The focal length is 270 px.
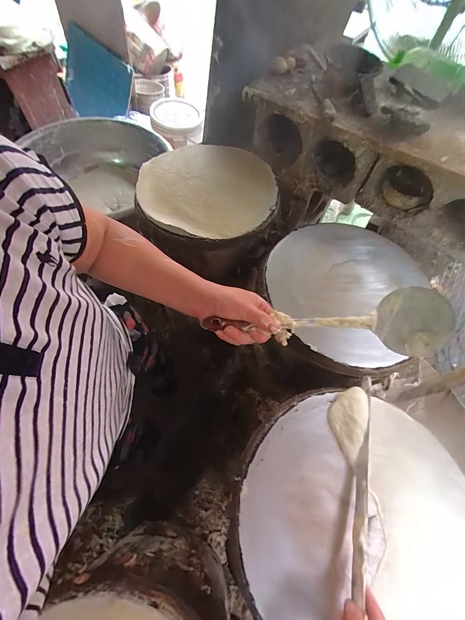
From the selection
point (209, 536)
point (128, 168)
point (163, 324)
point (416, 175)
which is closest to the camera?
point (416, 175)

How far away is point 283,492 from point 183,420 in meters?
0.85

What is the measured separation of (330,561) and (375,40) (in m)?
2.23

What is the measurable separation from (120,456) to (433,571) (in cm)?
56.7

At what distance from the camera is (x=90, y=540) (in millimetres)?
753

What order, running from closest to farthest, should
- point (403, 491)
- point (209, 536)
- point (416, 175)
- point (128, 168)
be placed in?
point (403, 491), point (416, 175), point (209, 536), point (128, 168)

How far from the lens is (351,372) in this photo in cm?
53.5

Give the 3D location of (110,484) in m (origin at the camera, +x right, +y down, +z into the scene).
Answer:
(-0.480, 0.687, 1.079)

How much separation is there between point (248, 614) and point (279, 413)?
0.30 meters

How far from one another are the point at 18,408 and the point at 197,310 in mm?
222

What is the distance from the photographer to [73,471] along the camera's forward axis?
0.26 m

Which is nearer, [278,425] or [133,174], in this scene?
[278,425]

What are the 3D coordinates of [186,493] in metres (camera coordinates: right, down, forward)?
(-0.186, 0.742, 1.105)

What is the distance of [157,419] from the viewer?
45.74 inches

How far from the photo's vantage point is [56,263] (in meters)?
0.26

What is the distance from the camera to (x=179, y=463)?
3.725ft

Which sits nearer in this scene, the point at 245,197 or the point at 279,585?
the point at 279,585

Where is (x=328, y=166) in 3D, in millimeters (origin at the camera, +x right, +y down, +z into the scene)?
(294, -438, 835)

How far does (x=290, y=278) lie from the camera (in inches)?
23.81

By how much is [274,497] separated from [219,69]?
0.97 meters

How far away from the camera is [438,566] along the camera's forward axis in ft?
1.31

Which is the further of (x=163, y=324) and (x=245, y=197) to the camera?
(x=163, y=324)

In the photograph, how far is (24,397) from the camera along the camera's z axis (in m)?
0.22
